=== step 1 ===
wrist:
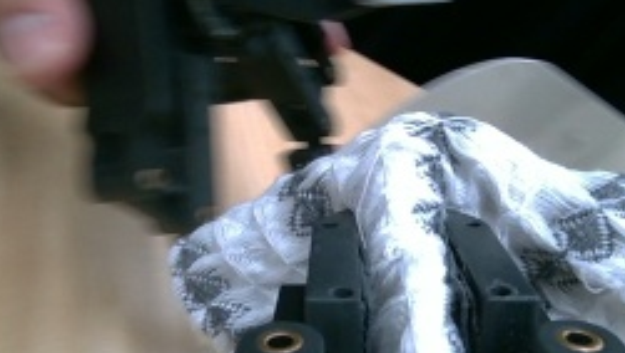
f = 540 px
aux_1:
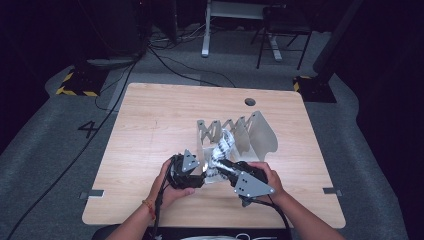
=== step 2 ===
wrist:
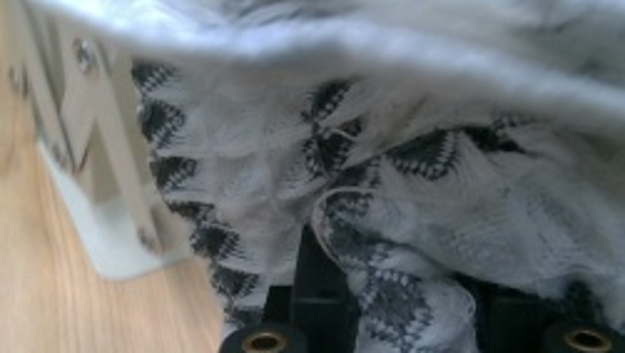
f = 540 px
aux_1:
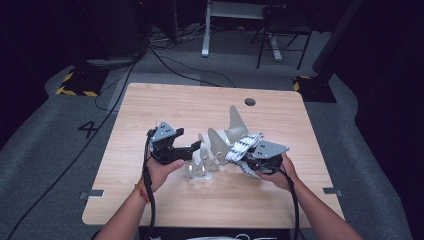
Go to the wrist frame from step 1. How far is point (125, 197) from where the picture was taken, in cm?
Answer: Around 14.7 centimeters.
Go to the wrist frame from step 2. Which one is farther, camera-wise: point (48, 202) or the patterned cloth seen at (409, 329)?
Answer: I think point (48, 202).
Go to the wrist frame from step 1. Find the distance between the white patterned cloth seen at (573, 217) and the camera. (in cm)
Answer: About 9.8 centimeters.
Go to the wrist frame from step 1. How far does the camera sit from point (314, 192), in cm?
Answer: The camera is 11.0 centimeters from point (314, 192).
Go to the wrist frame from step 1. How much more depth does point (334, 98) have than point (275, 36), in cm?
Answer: Roughly 27.8 centimeters farther from the camera.
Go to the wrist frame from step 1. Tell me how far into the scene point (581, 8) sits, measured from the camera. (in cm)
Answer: About 144.4 centimeters from the camera.
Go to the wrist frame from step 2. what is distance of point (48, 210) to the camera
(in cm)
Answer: Depth: 21.8 centimeters.
